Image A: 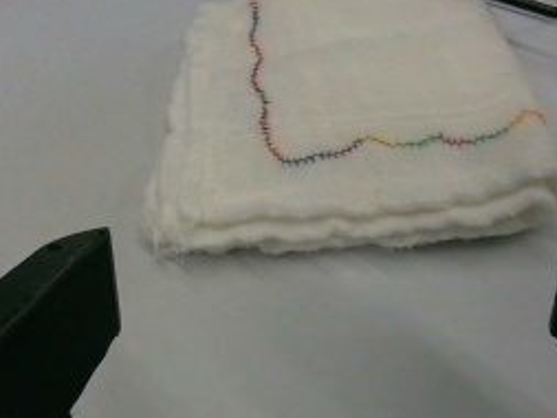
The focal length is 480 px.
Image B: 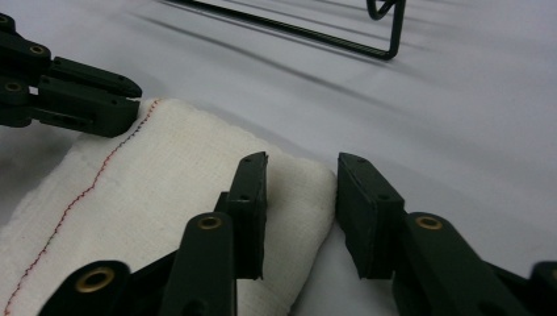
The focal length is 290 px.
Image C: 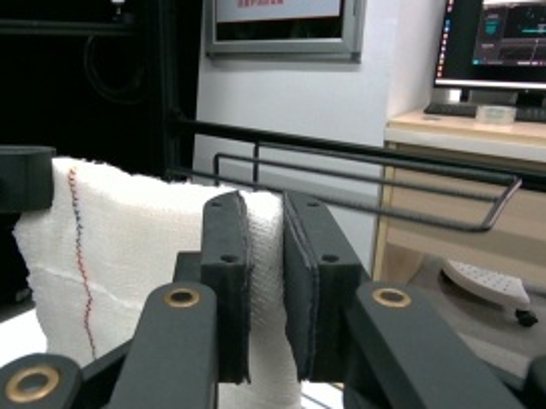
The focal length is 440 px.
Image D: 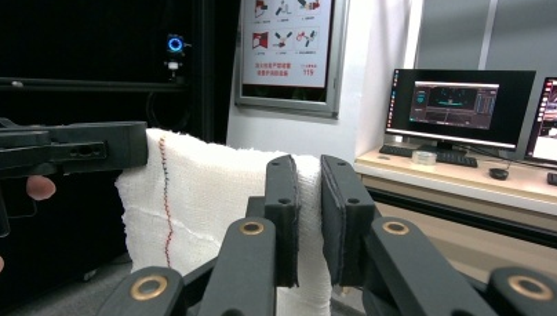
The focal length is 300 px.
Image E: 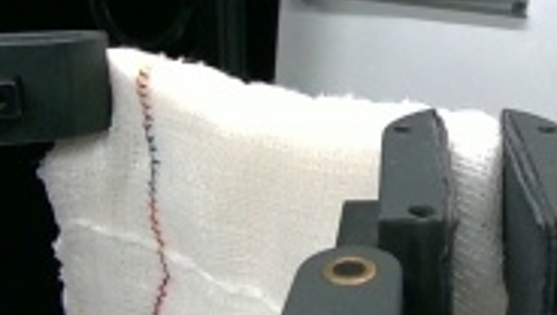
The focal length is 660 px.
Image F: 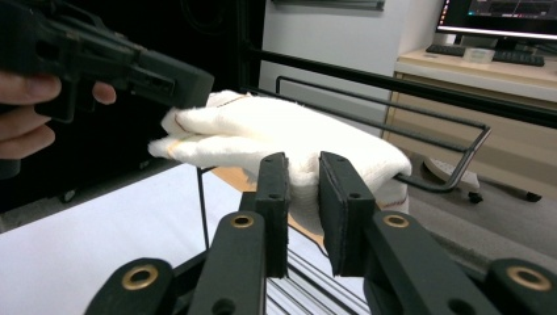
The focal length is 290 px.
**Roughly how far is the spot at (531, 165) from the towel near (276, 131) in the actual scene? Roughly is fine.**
135 centimeters

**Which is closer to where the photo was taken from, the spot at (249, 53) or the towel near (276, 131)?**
the towel near (276, 131)

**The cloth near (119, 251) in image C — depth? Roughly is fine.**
15 centimeters

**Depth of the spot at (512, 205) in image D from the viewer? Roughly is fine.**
106 centimeters

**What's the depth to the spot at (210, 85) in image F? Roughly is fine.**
17 centimeters

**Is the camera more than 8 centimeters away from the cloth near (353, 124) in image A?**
yes

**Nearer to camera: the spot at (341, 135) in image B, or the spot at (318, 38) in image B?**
the spot at (341, 135) in image B

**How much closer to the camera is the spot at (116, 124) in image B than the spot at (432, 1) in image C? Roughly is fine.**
137 centimeters

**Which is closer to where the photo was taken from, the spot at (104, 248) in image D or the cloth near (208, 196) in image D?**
the cloth near (208, 196) in image D

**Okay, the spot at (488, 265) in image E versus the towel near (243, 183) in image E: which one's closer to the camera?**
the spot at (488, 265) in image E

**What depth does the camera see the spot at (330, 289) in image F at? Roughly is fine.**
38 centimeters

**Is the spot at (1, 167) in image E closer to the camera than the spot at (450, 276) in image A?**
no

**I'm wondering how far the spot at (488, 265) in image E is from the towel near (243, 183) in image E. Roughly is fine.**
8 centimeters

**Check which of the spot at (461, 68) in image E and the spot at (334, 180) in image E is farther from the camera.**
the spot at (461, 68) in image E

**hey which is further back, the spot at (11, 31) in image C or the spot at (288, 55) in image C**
the spot at (288, 55) in image C

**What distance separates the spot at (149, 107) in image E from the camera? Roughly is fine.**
18 centimeters

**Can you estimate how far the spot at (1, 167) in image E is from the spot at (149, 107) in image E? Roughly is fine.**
159 centimeters

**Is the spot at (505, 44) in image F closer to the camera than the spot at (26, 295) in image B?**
no

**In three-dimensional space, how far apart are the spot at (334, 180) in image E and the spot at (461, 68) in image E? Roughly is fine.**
134 centimeters

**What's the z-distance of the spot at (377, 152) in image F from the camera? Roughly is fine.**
11 centimeters

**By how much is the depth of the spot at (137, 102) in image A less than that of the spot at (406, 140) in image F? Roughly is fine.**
113 centimeters

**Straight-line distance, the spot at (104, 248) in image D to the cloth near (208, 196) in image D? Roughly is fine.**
178 centimeters

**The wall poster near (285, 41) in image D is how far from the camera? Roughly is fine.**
148 centimeters

